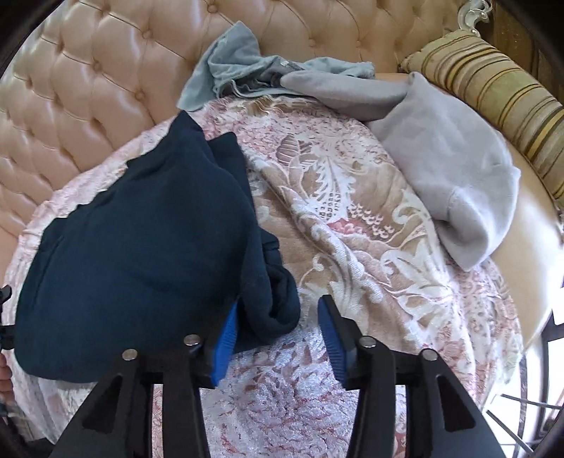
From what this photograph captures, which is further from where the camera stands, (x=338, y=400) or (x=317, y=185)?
(x=317, y=185)

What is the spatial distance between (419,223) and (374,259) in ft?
0.155

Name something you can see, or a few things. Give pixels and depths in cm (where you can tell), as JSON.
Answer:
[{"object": "headboard", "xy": [88, 88]}, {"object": "pale blue garment", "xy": [240, 70], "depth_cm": 28.4}, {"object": "patterned bedspread", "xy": [353, 229], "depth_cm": 15.0}, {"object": "grey sweatshirt", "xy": [458, 169], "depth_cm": 12.4}, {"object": "navy garment", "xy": [141, 247], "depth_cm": 13.4}]

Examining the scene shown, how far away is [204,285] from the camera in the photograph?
12.4cm

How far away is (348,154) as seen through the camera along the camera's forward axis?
19.6 cm

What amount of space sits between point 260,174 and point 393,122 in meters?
0.151

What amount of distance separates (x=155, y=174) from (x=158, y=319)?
0.126 metres

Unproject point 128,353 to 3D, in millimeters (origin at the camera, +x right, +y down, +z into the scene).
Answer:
(-56, 42, 59)

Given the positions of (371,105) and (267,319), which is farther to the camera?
(371,105)

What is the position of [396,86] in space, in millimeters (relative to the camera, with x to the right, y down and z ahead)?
(136, -178, 175)

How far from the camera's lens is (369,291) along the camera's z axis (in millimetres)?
120

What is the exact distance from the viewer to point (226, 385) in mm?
109

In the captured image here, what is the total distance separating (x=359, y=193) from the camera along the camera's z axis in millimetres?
167

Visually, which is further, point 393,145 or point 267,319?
point 393,145

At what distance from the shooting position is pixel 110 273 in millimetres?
128

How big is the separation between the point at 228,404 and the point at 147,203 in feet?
0.516

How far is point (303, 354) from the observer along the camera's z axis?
0.114 m

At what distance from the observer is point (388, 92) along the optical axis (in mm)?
181
